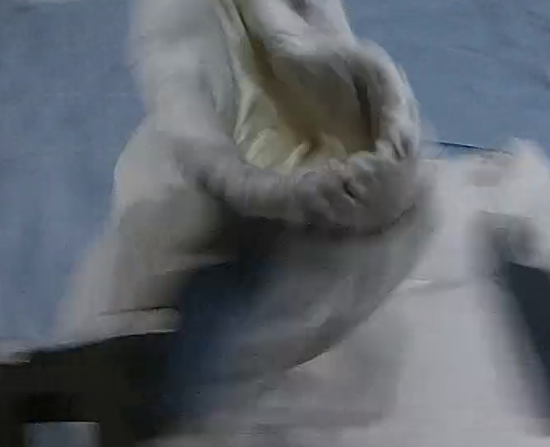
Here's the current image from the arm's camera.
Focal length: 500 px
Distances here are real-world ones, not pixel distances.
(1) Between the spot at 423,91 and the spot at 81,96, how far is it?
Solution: 0.529 m.
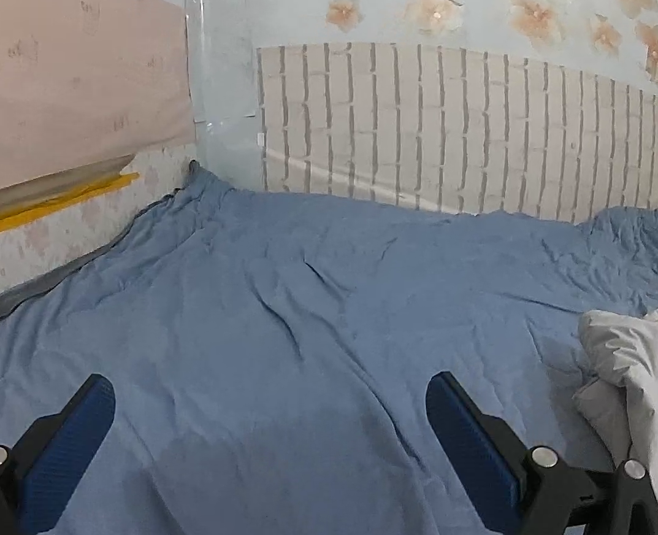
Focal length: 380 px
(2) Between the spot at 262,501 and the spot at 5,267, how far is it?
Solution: 0.771 m.
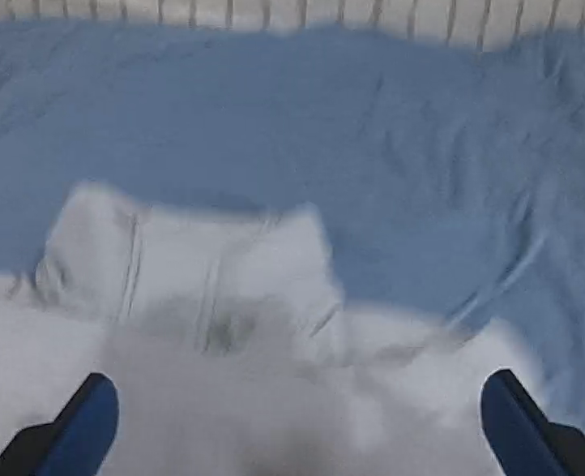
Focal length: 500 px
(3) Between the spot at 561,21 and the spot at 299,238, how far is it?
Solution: 0.943 m.
